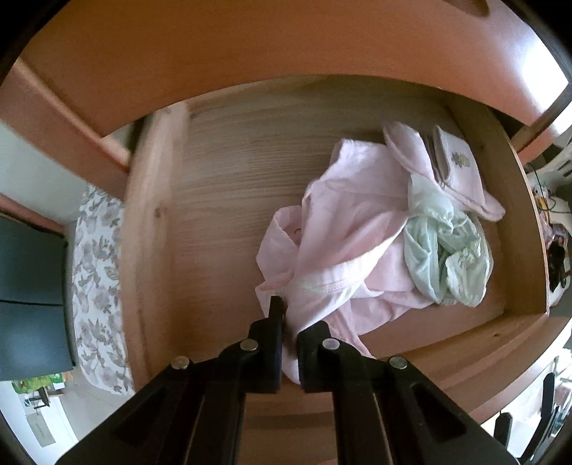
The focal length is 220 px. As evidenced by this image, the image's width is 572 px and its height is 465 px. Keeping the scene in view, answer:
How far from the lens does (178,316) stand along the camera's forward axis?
0.535 feet

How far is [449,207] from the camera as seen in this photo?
116mm

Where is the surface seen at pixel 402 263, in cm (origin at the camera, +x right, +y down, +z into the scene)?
(7.4, 1.1, 12.4)

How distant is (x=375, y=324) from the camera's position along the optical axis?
0.135 meters

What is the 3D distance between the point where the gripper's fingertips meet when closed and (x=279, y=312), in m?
0.030

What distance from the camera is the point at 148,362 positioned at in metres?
0.110

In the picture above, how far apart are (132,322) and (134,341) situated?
0.041 feet

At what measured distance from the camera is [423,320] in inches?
5.62

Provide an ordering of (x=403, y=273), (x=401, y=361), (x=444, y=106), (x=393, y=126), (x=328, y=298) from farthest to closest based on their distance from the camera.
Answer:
(x=444, y=106) → (x=393, y=126) → (x=403, y=273) → (x=328, y=298) → (x=401, y=361)

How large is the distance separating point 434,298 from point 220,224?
0.178 meters

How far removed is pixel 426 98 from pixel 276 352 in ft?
0.989

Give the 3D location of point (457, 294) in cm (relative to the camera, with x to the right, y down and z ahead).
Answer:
(12.0, 3.4, 11.6)

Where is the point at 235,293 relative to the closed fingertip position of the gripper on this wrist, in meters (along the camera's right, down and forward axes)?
(-0.039, 0.004, 0.039)

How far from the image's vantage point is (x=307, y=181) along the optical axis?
184mm

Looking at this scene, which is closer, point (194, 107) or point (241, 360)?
point (241, 360)

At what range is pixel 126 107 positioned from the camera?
7.9 centimetres

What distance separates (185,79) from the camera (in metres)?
0.075

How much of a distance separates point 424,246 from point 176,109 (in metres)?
0.249

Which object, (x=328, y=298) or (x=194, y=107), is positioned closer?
(x=328, y=298)

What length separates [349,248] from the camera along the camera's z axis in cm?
11.2

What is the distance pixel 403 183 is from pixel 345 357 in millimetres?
128

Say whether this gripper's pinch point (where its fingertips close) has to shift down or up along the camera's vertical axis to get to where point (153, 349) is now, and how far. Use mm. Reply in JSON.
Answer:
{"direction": "down", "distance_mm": 37}

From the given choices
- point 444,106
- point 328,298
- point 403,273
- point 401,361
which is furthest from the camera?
point 444,106

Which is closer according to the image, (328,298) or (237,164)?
(328,298)

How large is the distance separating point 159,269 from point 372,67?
19.2 centimetres

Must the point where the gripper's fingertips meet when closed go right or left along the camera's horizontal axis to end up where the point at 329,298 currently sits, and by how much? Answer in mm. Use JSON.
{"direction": "right", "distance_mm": 21}

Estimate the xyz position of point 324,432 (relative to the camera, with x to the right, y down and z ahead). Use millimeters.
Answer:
(27, 128, 107)
